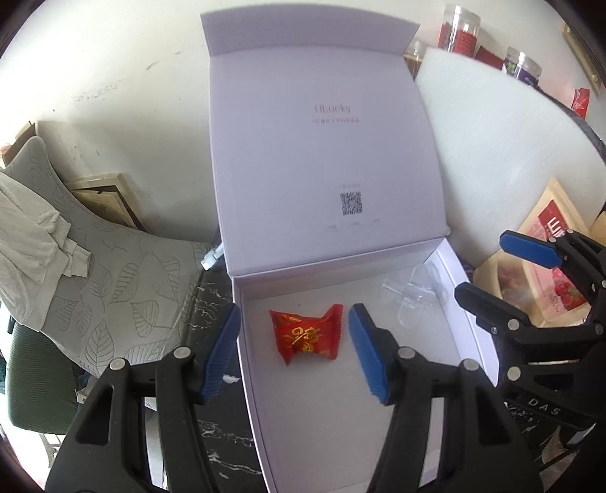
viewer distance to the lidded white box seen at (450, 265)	20.8 centimetres
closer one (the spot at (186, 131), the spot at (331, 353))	the spot at (331, 353)
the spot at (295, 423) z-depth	16.4 centimetres
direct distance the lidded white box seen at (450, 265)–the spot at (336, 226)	13.8 centimetres
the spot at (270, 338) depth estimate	21.0 centimetres
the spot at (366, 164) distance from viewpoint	19.2 centimetres
